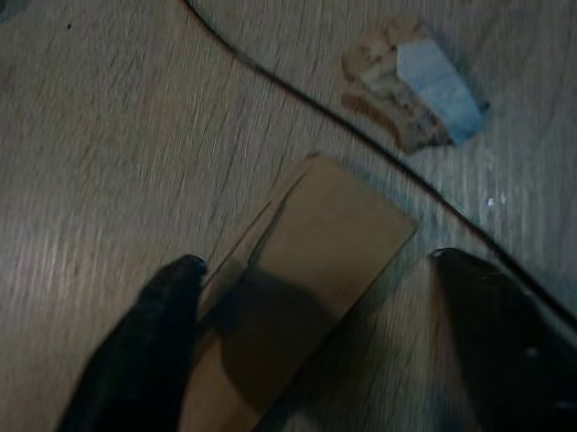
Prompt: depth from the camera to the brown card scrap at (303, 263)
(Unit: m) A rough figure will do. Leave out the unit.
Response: 0.11

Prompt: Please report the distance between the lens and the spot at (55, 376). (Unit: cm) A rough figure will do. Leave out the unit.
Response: 12

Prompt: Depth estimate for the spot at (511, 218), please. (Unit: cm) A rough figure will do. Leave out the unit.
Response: 11

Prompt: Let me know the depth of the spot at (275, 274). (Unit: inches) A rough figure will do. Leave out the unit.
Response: 4

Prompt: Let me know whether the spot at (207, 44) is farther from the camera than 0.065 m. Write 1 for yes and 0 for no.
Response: 1

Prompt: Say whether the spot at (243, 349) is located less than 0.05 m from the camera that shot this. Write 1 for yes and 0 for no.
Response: 0

